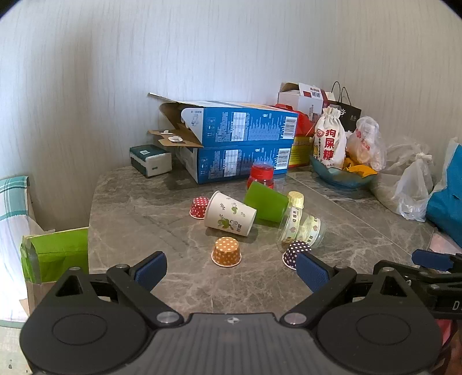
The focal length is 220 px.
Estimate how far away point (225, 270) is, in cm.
32.5
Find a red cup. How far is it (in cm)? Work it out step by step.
Location: (261, 174)
Edge pixels: (249, 175), (273, 175)
Size in the image = 273 - 249 = 24 px
Actual size ≈ 6.0 cm
Depth = focal length * actual size / size in the image = 220 * 6.0 / 24 = 55.0 cm
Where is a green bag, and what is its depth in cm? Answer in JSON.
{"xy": [56, 254], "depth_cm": 31.9}
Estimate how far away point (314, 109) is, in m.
0.824
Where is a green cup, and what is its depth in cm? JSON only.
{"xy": [266, 202], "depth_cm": 41.8}
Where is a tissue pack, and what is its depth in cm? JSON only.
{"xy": [150, 160], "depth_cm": 57.8}
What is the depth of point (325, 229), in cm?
43.4
